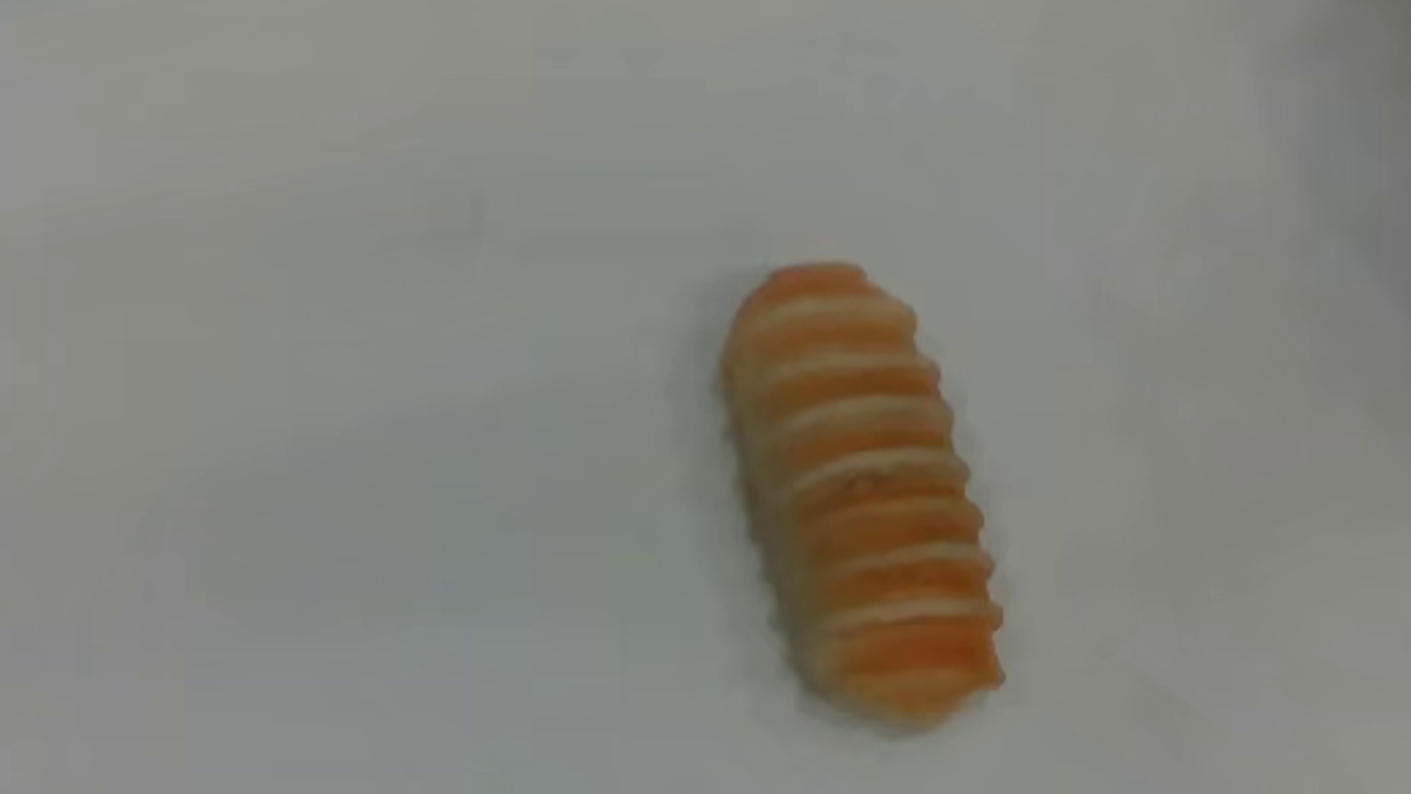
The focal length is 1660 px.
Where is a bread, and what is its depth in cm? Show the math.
Location: (865, 488)
Edges: (791, 268), (928, 727)
Apparent span = √((928 - 791)² + (727 - 268)²) = 479 px
Real span ≈ 14.8 cm
Distance = focal length · real span / apparent span = 1660 · 14.8 / 479 = 51.3 cm
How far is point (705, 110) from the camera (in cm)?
56.2
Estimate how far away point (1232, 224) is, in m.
0.563
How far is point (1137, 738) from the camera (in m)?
0.492
